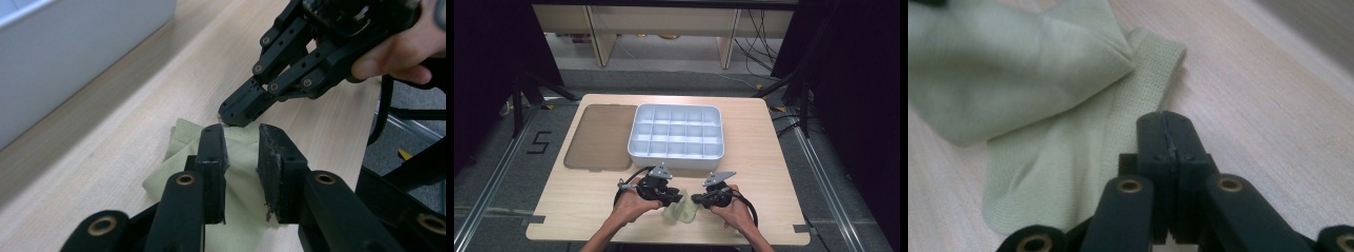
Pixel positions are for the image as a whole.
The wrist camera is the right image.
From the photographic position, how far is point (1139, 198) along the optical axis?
6.3 centimetres

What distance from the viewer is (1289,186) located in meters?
0.106

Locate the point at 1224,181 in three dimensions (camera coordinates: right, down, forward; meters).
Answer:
(0.021, 0.013, 0.069)

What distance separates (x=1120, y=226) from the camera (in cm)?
5.5

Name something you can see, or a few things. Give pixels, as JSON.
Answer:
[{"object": "cloth", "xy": [1027, 89]}]

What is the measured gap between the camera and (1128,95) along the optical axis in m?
0.116

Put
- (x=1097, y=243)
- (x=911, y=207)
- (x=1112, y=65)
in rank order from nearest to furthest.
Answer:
(x=1097, y=243), (x=1112, y=65), (x=911, y=207)

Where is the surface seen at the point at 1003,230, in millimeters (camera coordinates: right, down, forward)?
(-42, 35, 102)

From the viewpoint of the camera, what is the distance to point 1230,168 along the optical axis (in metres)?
0.113

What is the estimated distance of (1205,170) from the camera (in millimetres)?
73

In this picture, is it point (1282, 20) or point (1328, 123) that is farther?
point (1282, 20)

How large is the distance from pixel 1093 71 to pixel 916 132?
11.0 centimetres

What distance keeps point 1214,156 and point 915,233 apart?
12.8 cm

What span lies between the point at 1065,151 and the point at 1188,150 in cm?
5.0

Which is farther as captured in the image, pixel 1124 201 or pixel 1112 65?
pixel 1112 65

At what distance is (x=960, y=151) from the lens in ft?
0.462

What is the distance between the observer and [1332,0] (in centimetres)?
13.2

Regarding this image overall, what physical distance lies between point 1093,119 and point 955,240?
0.075 m
